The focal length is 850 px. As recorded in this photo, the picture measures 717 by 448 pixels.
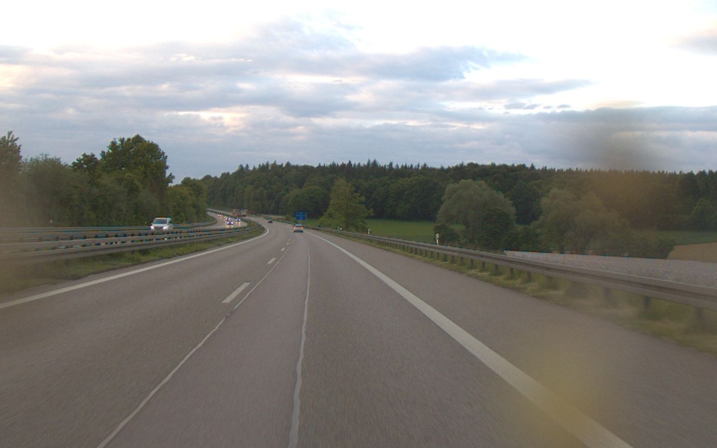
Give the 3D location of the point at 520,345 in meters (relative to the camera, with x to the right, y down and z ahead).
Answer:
(2.09, 1.50, 11.05)

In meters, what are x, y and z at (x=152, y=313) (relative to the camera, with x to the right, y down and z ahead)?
(-3.43, 1.43, 14.17)

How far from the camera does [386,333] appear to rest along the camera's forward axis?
39.9ft

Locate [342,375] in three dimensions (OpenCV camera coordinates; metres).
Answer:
(-0.17, 1.47, 8.65)

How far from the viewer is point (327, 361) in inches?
375

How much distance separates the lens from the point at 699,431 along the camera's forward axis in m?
6.45

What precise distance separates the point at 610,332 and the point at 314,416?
23.1 ft

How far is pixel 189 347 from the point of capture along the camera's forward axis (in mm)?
10445

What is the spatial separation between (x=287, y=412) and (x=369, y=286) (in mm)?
14431

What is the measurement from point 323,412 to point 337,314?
24.9 feet

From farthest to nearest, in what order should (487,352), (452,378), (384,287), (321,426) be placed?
(384,287), (487,352), (452,378), (321,426)

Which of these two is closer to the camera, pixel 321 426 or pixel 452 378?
pixel 321 426

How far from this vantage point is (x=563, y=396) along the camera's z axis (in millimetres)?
7753

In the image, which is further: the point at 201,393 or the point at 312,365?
the point at 312,365

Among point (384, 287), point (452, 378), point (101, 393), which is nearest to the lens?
point (101, 393)

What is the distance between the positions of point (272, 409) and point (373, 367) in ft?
7.90

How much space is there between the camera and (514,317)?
14422 mm

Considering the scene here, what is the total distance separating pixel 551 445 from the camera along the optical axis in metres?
6.00

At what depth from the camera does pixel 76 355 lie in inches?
378

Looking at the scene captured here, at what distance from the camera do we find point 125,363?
30.3 ft

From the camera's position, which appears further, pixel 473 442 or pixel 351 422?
pixel 351 422

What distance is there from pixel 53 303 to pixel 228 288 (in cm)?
519

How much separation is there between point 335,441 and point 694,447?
249 cm
